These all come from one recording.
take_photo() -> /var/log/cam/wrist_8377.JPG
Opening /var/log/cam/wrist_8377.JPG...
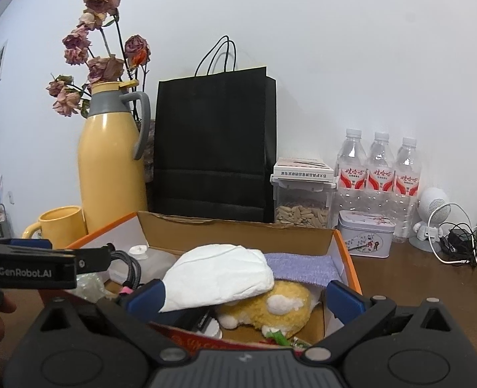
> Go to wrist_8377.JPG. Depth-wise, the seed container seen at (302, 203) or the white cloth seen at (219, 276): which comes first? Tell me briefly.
I'd say the white cloth.
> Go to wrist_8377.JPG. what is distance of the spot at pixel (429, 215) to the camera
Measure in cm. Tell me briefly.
It's about 39.2 cm away.
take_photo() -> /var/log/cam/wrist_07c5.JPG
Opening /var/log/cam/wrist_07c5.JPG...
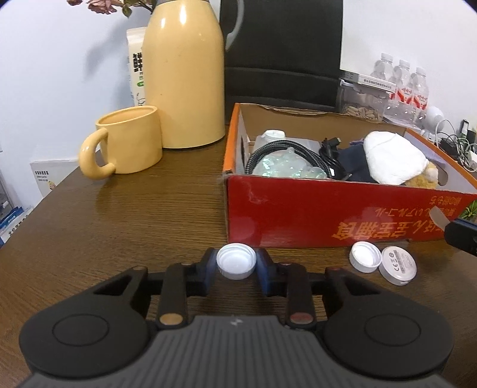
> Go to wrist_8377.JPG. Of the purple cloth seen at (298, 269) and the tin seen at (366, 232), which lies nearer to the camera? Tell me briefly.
The purple cloth, I think.
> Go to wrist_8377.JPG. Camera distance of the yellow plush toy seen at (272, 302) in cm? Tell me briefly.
Depth: 19.8 cm.
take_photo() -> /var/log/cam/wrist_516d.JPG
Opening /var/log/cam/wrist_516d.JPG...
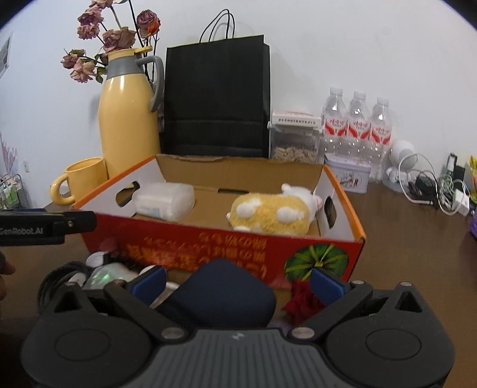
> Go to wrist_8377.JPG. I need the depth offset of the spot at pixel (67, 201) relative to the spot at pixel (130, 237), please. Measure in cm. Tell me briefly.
About 46.0 cm.
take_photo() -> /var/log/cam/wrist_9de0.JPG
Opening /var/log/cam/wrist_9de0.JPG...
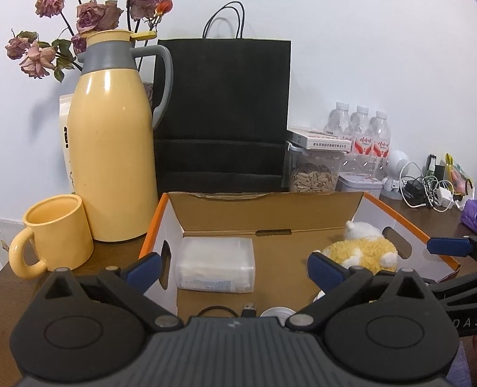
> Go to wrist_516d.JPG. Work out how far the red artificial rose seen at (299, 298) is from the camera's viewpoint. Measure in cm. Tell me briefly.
The red artificial rose seen at (299, 298) sits about 17.4 cm away.
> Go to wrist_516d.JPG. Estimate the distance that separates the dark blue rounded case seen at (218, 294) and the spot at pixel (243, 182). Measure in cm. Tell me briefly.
Just about 27.1 cm.
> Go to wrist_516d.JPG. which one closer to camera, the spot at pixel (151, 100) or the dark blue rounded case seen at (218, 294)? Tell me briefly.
The dark blue rounded case seen at (218, 294) is the nearer one.
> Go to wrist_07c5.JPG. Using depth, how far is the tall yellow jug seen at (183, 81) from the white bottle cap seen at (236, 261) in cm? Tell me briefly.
Estimated: 27.0 cm.
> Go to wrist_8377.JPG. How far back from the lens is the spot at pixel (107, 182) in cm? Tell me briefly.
39.8 cm from the camera.
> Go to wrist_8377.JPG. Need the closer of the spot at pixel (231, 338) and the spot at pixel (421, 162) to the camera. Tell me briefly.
The spot at pixel (231, 338) is nearer the lens.
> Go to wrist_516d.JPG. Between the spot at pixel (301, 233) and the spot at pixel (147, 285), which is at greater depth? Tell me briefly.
It would be the spot at pixel (301, 233).
